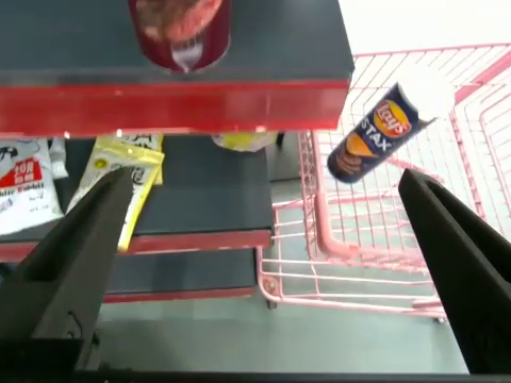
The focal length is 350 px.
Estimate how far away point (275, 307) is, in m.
1.100
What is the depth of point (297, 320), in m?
1.096
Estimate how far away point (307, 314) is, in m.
1.106
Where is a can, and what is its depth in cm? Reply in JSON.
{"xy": [182, 27], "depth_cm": 19.6}
